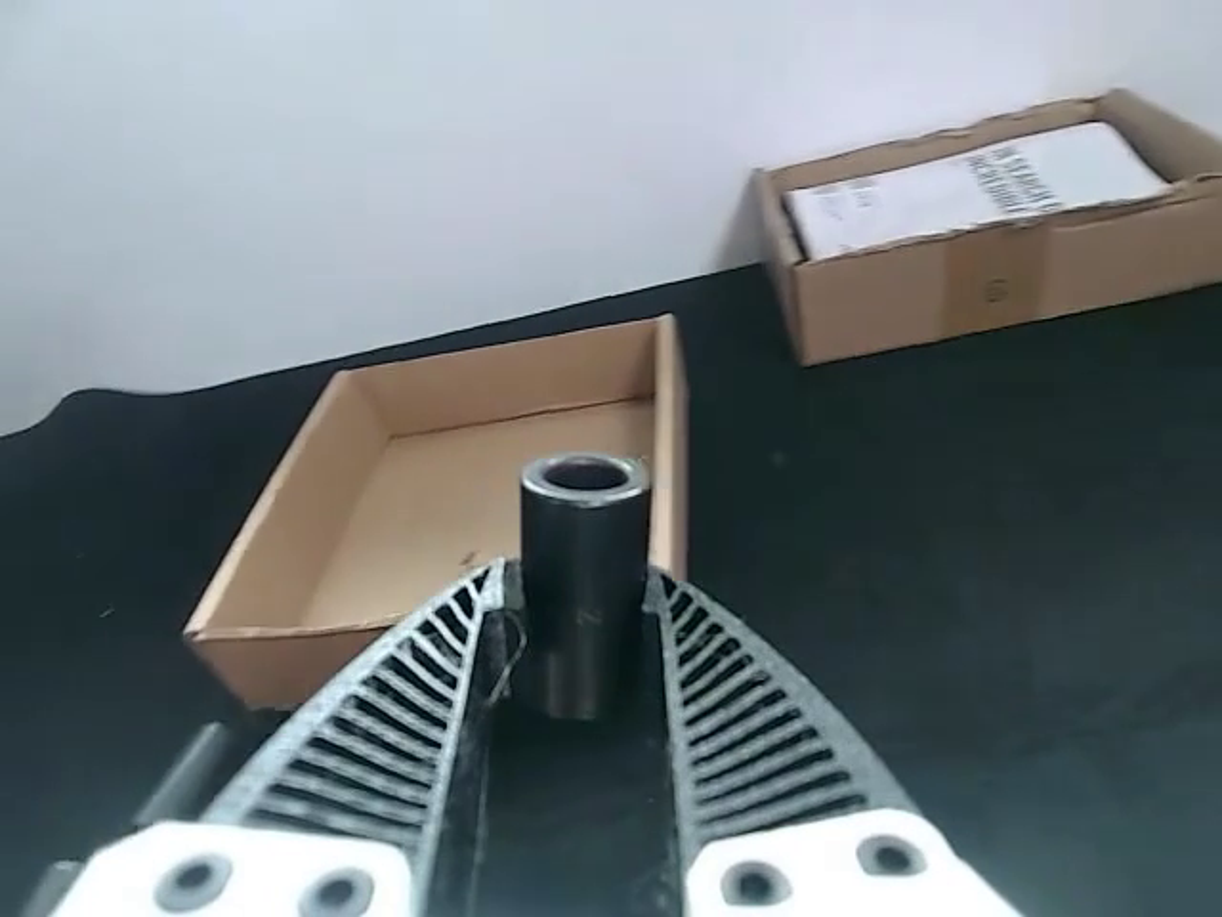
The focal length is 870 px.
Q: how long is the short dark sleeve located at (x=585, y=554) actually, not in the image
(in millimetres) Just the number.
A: 40
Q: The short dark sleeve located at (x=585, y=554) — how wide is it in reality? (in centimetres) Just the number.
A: 2
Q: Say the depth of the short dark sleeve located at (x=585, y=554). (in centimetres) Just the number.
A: 12
